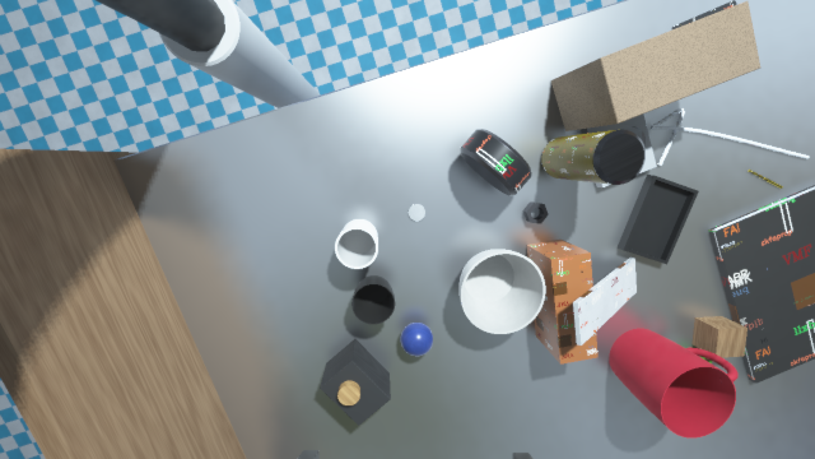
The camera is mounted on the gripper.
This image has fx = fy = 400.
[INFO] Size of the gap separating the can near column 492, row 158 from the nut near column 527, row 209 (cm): 4
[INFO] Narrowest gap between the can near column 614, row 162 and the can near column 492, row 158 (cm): 3
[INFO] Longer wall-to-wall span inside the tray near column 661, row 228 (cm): 9
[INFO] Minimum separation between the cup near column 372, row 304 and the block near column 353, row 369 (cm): 5
